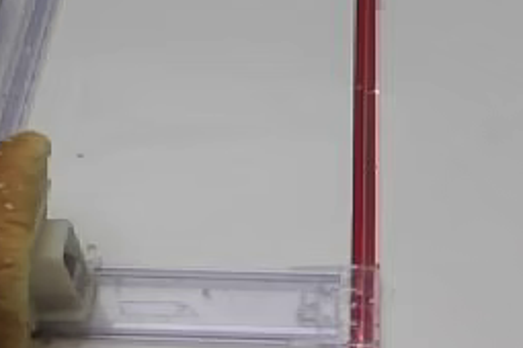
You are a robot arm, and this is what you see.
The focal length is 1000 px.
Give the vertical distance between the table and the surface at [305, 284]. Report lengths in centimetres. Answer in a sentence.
It's 0.0 cm up.
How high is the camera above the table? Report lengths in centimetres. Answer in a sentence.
The camera is at 33.4 cm.
